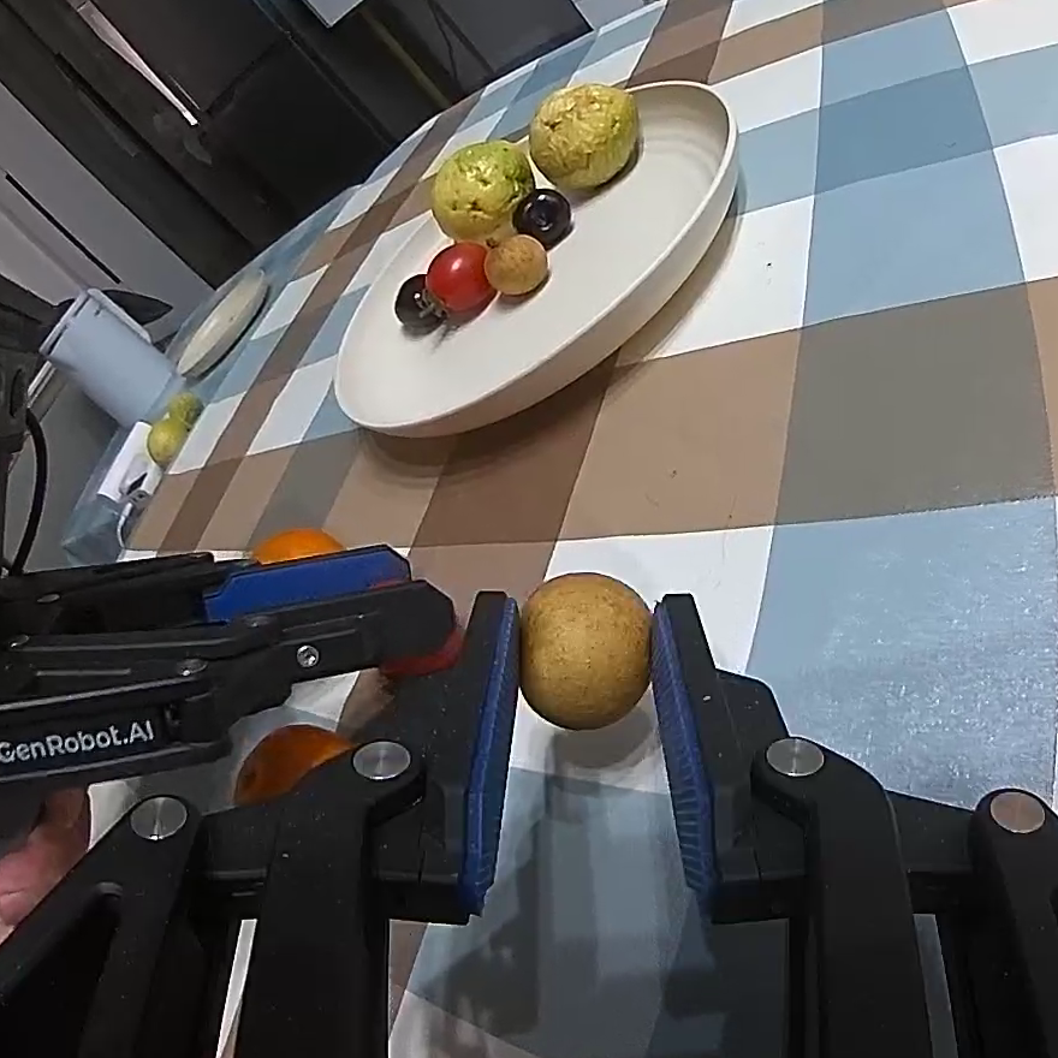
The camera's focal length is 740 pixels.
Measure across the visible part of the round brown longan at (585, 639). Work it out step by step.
Actual span ≈ 2.9 cm
Endpoints: (585, 572), (585, 731)
Apparent span = 731 − 572 = 159 px
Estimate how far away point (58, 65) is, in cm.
207.0
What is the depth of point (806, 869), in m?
0.064
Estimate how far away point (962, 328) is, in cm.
17.3
